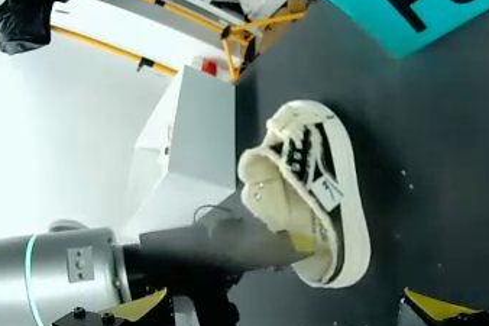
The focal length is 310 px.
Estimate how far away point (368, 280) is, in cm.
31.3
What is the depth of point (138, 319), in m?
0.09
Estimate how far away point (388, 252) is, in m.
0.30
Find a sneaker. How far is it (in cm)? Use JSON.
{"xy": [297, 176], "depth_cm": 30.7}
